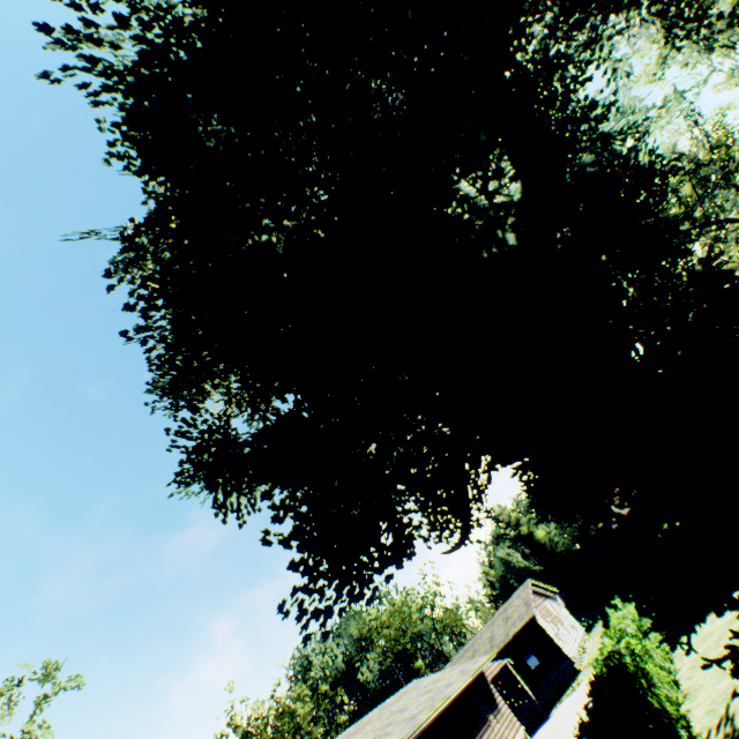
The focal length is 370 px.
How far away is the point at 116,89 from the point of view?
8.95 metres

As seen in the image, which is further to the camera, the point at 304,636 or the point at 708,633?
the point at 708,633

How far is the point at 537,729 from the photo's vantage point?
25.0 metres

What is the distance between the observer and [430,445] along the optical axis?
36.0 feet

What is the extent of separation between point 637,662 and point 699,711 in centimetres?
162

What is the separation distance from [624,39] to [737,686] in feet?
65.4

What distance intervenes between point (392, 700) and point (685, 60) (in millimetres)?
34132

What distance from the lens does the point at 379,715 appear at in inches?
819

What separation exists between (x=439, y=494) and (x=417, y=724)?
37.2ft

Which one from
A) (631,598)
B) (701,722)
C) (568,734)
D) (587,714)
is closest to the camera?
(631,598)

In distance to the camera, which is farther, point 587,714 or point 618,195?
point 618,195

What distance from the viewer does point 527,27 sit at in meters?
13.0

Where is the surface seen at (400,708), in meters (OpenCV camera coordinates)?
(1.68, 18.66, 20.34)

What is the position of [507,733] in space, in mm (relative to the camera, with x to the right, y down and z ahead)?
(7883, 20813, 21109)

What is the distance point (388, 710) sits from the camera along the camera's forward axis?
20953mm

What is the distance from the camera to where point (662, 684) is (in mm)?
11164

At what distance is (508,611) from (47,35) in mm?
44349

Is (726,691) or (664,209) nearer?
(726,691)

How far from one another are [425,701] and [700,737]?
46.0 feet

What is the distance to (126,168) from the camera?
14.5 metres

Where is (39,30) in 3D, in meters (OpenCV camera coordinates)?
(-7.32, -7.52, 8.20)

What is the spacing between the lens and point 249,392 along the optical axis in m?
16.1

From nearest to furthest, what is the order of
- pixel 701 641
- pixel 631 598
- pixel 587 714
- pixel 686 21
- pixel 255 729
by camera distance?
pixel 631 598 < pixel 587 714 < pixel 686 21 < pixel 701 641 < pixel 255 729
